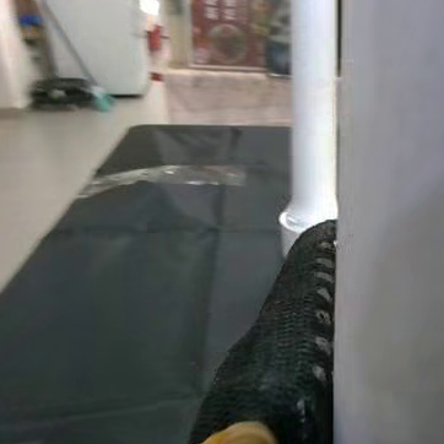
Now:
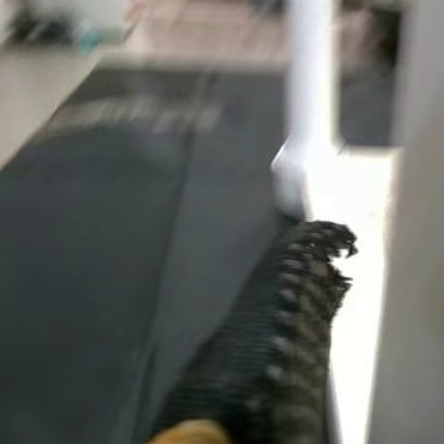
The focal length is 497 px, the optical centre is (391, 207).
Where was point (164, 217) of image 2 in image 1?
[202, 272]
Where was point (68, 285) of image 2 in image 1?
[121, 336]
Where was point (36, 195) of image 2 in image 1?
[82, 253]
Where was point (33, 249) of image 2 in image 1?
[86, 303]
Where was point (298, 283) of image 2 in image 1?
on the gripper
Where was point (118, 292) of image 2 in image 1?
[167, 342]
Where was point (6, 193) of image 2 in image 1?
[55, 251]
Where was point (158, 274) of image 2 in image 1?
[202, 325]
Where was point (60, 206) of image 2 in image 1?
[105, 263]
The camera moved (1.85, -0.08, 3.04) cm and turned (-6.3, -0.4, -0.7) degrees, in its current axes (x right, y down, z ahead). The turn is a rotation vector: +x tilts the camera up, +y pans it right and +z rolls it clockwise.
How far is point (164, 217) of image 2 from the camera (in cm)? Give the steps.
In image 1: (202, 272)
Lens distortion: small
With the camera's turn undone = (202, 272) rotated by (6.3, 0.4, 0.7) degrees = (207, 215)
Shift in x = 207 - 164 = 43 px
Pixels from centre = 207 - 391 = -184 px
Depth = (focal length * move right - pixels from centre * move ahead) / shift = (497 * 1.85 - (-184) * 3.04) / 43 = (919.45 - (-559.36)) / 43 = 1478.81 / 43 = 34.4 cm
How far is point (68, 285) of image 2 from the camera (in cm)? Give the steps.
In image 1: (121, 336)
Lens distortion: small
With the camera's turn undone = (121, 336) rotated by (6.3, 0.4, 0.7) degrees = (130, 276)
Shift in x = 130 - 68 = 62 px
Pixels from centre = 130 - 391 = -261 px
Depth = (focal length * move right - pixels from centre * move ahead) / shift = (497 * 1.85 - (-261) * 3.04) / 62 = (919.45 - (-793.44)) / 62 = 1712.89 / 62 = 27.6 cm
